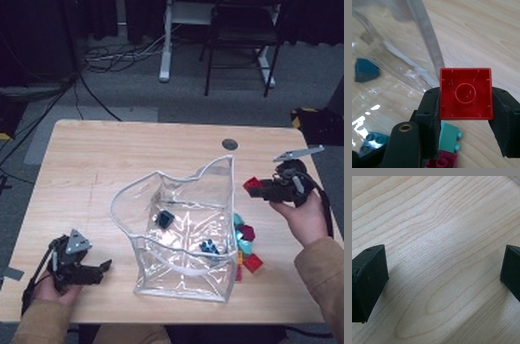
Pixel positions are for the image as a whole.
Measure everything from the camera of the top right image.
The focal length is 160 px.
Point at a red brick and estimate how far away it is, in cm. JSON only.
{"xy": [464, 94], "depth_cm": 10.1}
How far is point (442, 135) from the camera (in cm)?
18.7
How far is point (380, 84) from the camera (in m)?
0.27
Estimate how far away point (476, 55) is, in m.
0.26
